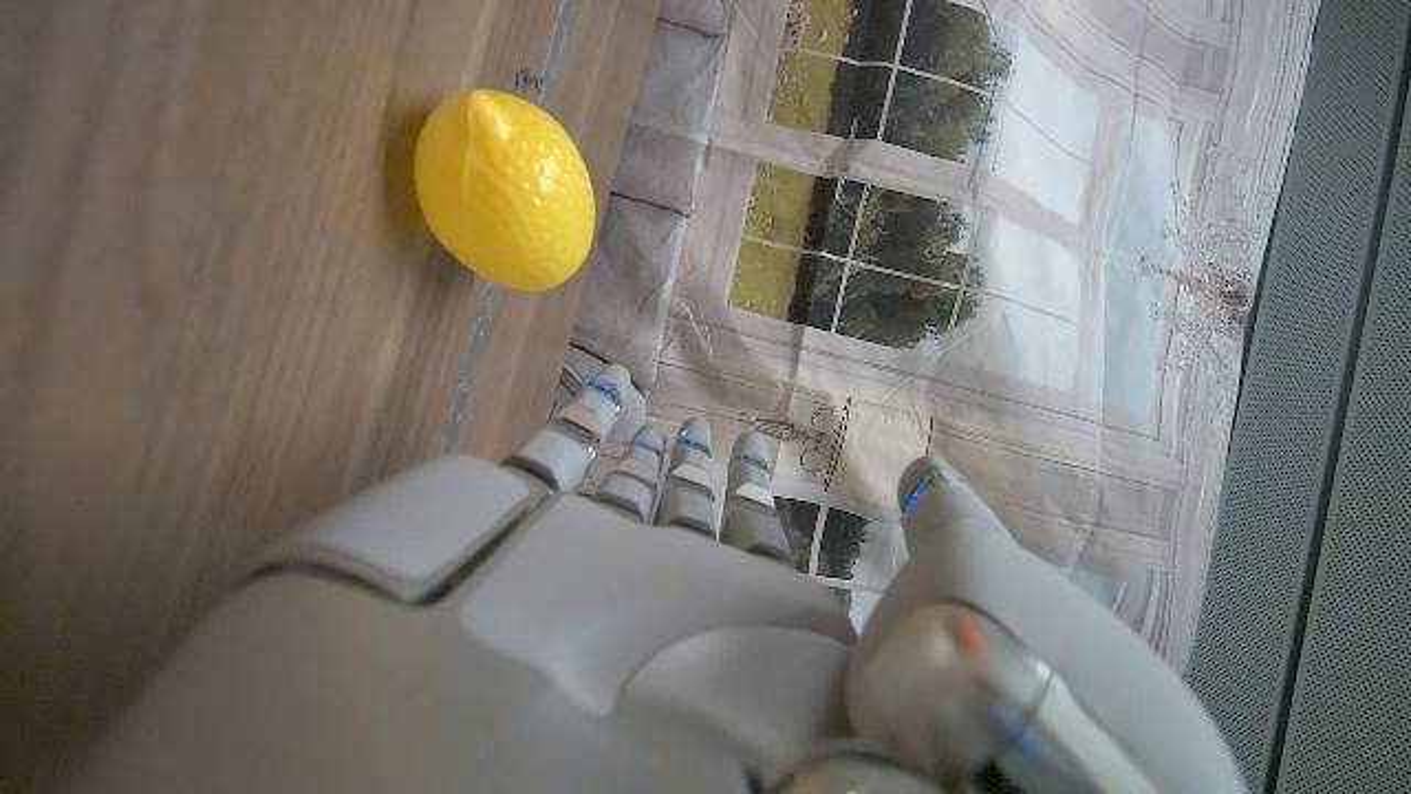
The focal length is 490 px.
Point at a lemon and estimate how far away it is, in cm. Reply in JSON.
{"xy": [501, 173], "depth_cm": 15.1}
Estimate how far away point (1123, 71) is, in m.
0.597
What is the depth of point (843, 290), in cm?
53.9
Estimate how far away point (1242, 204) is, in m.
0.634
